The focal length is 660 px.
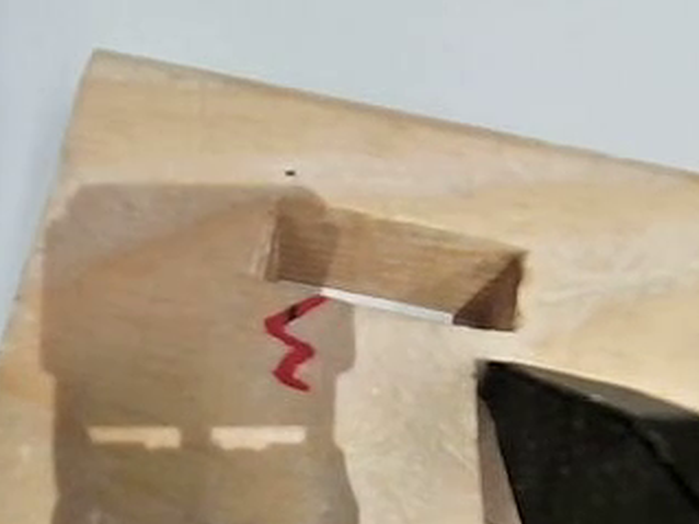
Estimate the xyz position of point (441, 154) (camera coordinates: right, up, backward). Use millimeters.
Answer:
(15, 17, -117)

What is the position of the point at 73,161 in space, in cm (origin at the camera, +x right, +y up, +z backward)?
(-4.4, 1.6, -10.3)

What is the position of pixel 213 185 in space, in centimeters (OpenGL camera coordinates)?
(-2.2, 1.2, -10.6)

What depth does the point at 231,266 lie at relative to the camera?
0.337 ft

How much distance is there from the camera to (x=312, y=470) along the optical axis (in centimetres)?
9.5

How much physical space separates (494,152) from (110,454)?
7.9 centimetres

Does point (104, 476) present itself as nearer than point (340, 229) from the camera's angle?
Yes

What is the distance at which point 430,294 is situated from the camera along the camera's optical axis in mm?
125

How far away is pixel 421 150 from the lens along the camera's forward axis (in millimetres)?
117

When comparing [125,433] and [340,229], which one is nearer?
[125,433]

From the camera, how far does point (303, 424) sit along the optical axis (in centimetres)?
9.7

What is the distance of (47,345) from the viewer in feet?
0.302

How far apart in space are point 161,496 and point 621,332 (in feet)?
0.250

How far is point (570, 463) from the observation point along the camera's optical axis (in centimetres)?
8.2

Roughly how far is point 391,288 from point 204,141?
4.2 centimetres

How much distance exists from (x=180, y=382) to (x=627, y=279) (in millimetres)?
74

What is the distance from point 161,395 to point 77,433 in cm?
1.3

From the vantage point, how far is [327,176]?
0.111 m

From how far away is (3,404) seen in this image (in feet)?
0.288
